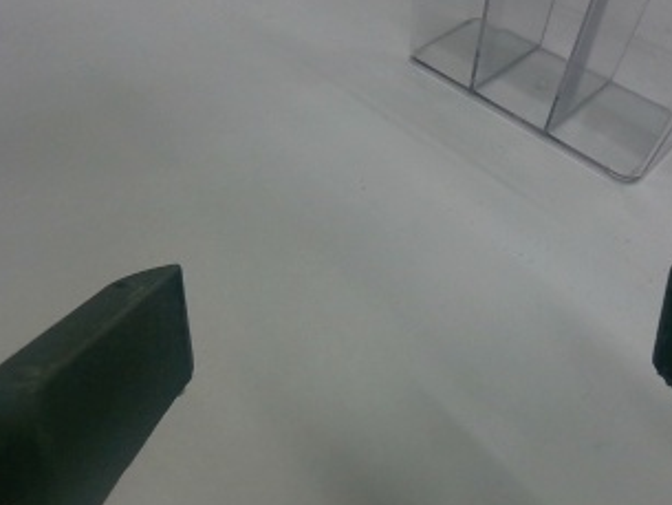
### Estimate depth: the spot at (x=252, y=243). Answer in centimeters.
18.0

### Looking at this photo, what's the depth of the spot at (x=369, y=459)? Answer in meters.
0.132

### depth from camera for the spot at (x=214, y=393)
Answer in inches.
5.8

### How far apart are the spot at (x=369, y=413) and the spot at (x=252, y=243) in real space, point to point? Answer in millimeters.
76

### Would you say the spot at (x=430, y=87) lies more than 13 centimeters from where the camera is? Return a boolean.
True

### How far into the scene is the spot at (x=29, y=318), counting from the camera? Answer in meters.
0.168

